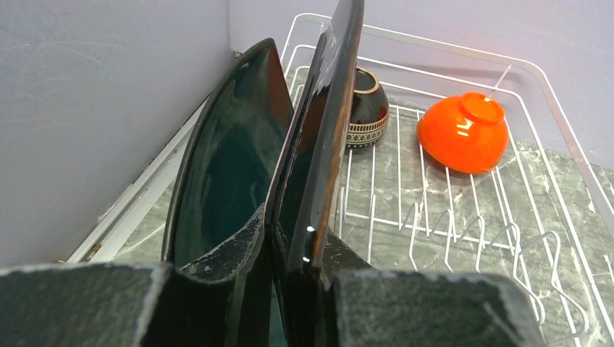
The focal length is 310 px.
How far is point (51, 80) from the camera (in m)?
0.247
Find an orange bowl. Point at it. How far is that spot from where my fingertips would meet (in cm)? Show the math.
Where the fingertips would meet: pixel (293, 212), depth ≈ 14.9 cm
Orange bowl: pixel (463, 137), depth ≈ 35.8 cm
Forward = object depth - fingertip depth = 35.8 - 14.9 = 20.9 cm
Right of the fingertips ≈ 18.8 cm
Down from the fingertips ≈ -6.1 cm
Total distance = √(forward² + right² + down²) = √(20.9² + 18.8² + (-6.1)²) = 28.8 cm
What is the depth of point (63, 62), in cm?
25.2
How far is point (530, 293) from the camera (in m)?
0.320
